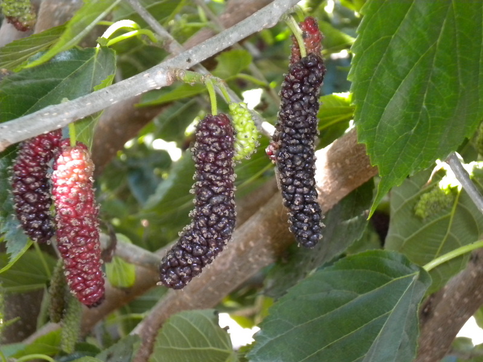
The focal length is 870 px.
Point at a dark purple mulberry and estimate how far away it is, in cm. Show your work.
Position in the image: (299, 147)
Edge pixels: (299, 243), (301, 60)
Size in the image = sqrt((301 - 299)**2 + (243 - 60)**2) = 183 px
Real size ~ 7.8 cm
Depth = focal length * real size / size in the image = 870 * 7.8 / 183 = 37.1 cm
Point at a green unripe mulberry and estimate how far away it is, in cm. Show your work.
Position in the image: (243, 131)
Edge pixels: (240, 102), (247, 157)
Size in the image = sqrt((247 - 240)**2 + (157 - 102)**2) = 55 px
Real size ~ 2.4 cm
Depth = focal length * real size / size in the image = 870 * 2.4 / 55 = 38.0 cm
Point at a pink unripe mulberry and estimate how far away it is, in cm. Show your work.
Position in the image: (77, 222)
Edge pixels: (67, 139), (88, 306)
Size in the image = sqrt((88 - 67)**2 + (306 - 139)**2) = 168 px
Real size ~ 6.9 cm
Depth = focal length * real size / size in the image = 870 * 6.9 / 168 = 35.7 cm
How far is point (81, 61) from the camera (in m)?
0.41
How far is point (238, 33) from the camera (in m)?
0.35
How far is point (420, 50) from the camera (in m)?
0.36
